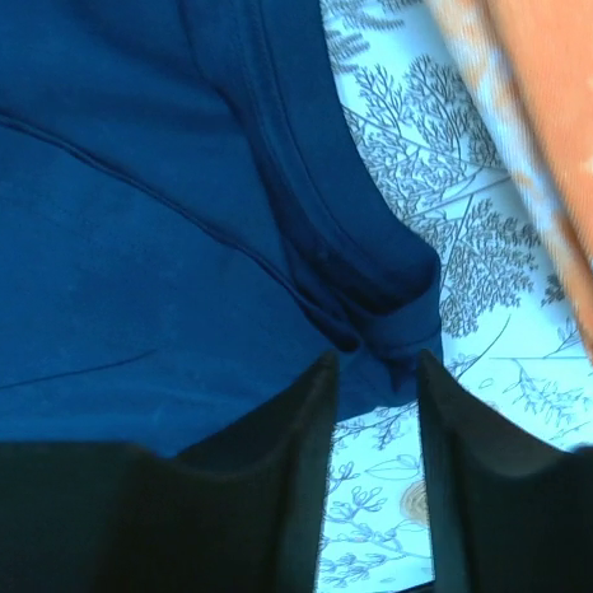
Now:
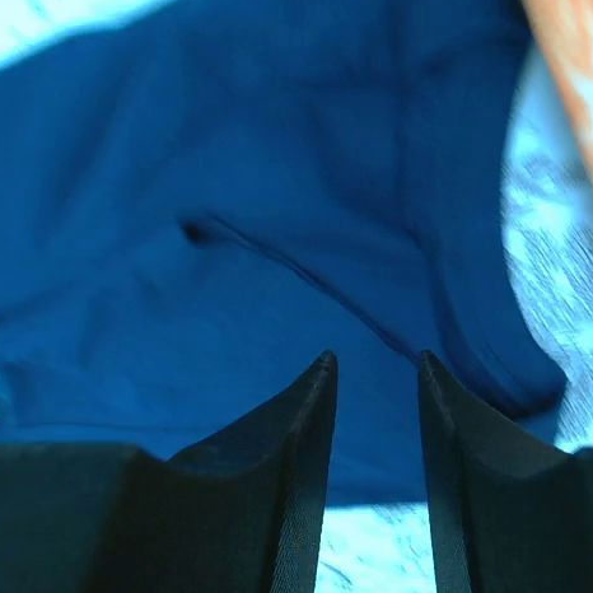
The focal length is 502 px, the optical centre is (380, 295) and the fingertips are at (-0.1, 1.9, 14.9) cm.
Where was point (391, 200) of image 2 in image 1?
[180, 44]
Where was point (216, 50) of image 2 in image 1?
out of view
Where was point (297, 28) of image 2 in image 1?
out of view
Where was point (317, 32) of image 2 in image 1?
out of view
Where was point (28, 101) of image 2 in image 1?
out of view
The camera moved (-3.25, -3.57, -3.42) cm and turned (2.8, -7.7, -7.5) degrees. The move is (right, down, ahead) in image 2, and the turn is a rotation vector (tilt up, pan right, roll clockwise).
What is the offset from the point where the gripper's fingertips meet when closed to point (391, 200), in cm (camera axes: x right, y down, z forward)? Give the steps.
Match in image 1: (180, 44)
Lens distortion: small
Corrected for the turn = (180, 44) rotated by (-2.8, 7.7, 7.5) degrees = (288, 65)
Disparity in y = 65 - 200 = -135 px
Pixels from centre = 65 - 295 = -230 px
Depth = (focal length * move down - pixels from centre * move ahead) / disparity = (502 * (-3.57) - (-230) * (-3.42)) / (-135) = (-1792.14 - 786.6) / (-135) = -2578.74 / (-135) = 19.1 cm
Right of the camera = (x - centre x) * depth / focal length = (391 - 380) * 19.1 / 502 = 0.4 cm
Down from the camera = (y - centre y) * depth / focal length = (200 - 295) * 19.1 / 502 = -3.6 cm
From the fingertips = (right, down, depth) - fingertips = (0.4, -3.6, 19.1) - (-0.1, 1.9, 14.9) = (0.5, -5.5, 4.2) cm
Would closing now pinch that exact spot? no
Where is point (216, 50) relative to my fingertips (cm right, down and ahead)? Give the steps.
Match in image 1: out of view, so can't triangulate
Estimated depth: about 15.7 cm
Right of the camera: about -5.2 cm
Down from the camera: about -7.8 cm
From the fingertips = (right, down, depth) - fingertips = (-5.2, -7.8, 15.7) - (-0.1, 1.9, 14.9) = (-5.1, -9.7, 0.8) cm
Would closing now pinch that exact spot? no
